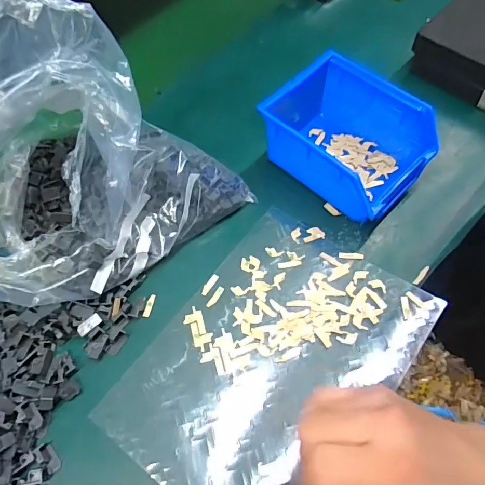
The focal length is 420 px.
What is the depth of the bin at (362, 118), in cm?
40.2
